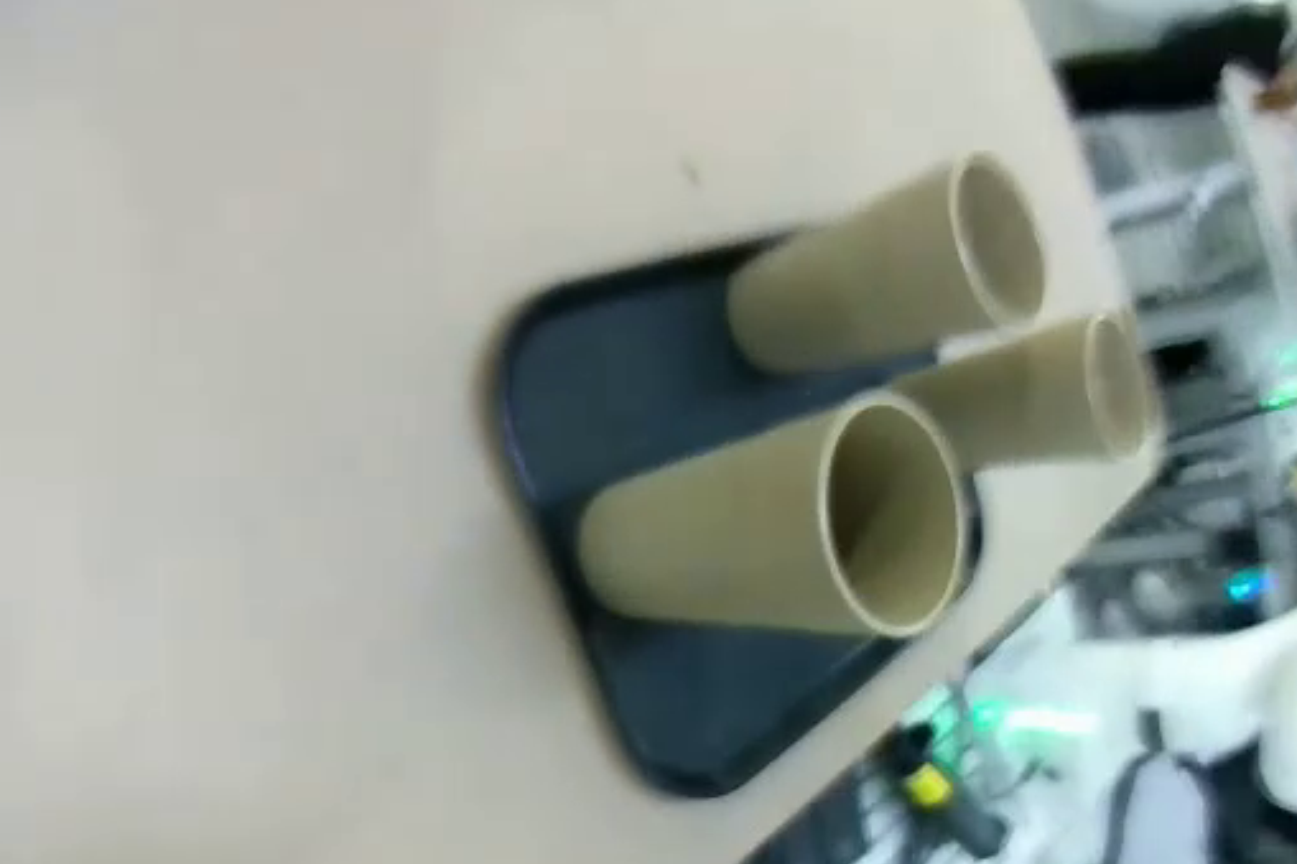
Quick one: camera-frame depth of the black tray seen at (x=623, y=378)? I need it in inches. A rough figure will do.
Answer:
17 inches
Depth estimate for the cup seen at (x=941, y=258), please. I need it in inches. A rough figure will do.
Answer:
15 inches
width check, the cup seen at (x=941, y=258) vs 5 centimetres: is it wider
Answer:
yep
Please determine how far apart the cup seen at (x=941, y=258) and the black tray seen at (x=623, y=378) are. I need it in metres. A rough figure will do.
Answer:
0.16 metres
